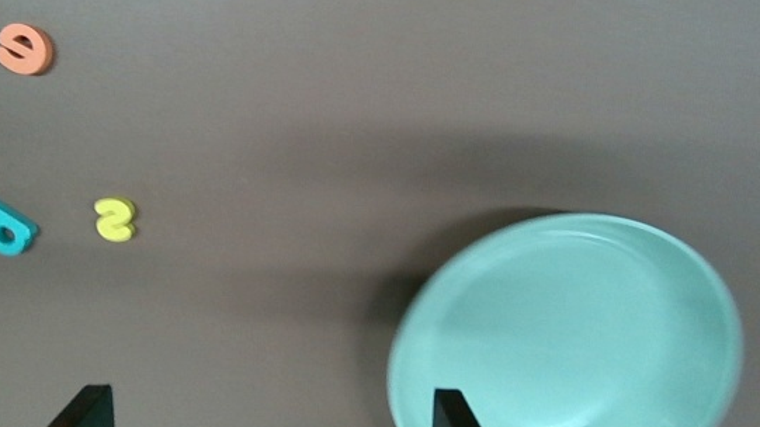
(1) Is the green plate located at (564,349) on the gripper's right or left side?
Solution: Right
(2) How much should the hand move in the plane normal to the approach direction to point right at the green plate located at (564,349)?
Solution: 6.6 inches right / 2.0 inches down
